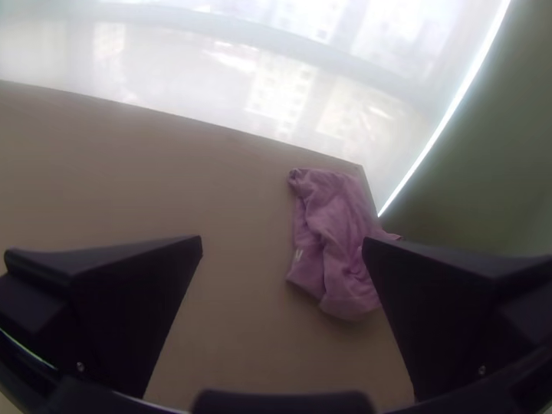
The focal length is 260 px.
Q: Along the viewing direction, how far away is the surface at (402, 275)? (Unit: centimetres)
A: About 7.7 centimetres.
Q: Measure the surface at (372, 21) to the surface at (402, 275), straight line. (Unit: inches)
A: About 26.8 inches.
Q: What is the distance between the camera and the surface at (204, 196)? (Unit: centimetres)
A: About 40.6 centimetres.
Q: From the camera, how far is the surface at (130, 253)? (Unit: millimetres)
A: About 64 millimetres.
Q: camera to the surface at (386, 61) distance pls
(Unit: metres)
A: About 0.584 metres.
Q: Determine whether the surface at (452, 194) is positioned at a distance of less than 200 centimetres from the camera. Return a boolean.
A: True
